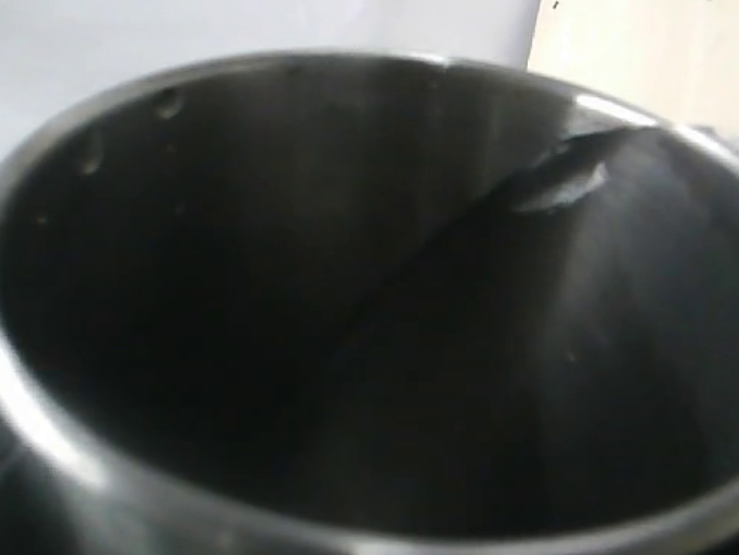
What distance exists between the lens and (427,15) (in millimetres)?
540

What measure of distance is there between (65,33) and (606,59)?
0.333 m

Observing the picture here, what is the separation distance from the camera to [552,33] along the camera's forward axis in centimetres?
56.0

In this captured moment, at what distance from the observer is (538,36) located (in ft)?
1.894

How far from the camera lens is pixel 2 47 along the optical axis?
1.241 ft

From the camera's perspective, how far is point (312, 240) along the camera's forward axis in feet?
0.464

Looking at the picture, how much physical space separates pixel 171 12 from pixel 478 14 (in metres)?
0.250

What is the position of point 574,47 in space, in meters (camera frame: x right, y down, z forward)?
(0.149, -0.167, 0.523)

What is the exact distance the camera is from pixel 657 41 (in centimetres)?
44.3

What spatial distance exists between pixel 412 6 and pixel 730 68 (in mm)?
238

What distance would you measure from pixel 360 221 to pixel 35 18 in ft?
1.076

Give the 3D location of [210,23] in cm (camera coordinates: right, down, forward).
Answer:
(-9.7, -15.5, 44.4)

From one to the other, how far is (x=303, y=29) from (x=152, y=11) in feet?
0.322

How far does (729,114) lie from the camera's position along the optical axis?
368 millimetres

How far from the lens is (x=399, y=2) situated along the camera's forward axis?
1.732ft

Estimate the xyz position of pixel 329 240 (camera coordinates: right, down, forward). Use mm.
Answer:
(-8, -7, 143)

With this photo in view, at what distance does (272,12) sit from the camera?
1.537 ft
